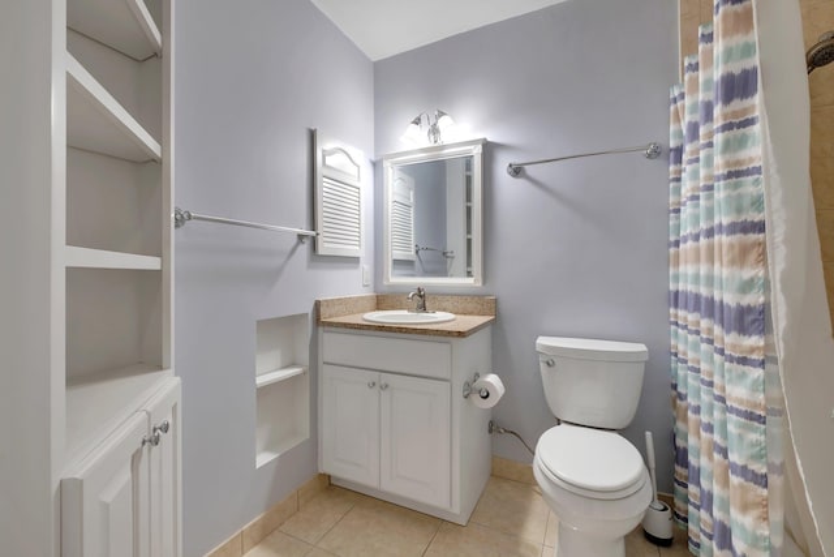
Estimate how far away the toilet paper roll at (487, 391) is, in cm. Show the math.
Endpoints: (487, 373), (487, 409)
Physical size: about 16.1 cm
Apparent size = 409 - 373 = 36 px
Focal length: about 350 px
Distance = focal length * physical size / apparent size = 350 * 16.1 / 36 = 156.5 cm
